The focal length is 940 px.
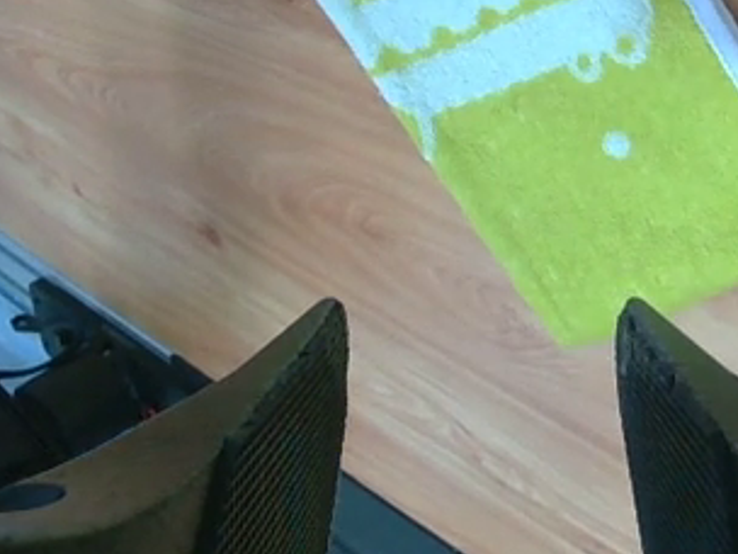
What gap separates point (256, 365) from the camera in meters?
0.12

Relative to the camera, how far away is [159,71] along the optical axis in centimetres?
48.3

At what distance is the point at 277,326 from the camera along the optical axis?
51.9cm

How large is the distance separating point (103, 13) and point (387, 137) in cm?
19.6

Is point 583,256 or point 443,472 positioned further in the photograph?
point 443,472

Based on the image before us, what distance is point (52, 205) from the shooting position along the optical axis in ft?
2.11

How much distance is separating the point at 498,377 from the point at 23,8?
348 millimetres

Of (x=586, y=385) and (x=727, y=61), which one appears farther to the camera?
(x=586, y=385)

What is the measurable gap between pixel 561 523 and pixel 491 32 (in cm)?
23.2

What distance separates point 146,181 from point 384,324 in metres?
0.18

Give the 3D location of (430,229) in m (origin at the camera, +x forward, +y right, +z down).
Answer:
(0.397, 0.027, -0.020)

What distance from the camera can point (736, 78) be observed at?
0.25 meters

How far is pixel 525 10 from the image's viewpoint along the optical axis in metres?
0.29

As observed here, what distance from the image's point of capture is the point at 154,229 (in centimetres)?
56.2

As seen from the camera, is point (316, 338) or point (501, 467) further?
point (501, 467)

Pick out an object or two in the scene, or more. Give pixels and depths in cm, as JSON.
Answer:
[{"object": "towel", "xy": [501, 27], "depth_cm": 30.4}]

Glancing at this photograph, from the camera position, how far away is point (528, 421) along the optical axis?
412 mm

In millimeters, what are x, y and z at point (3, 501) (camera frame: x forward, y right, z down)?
(81, -29, 18)
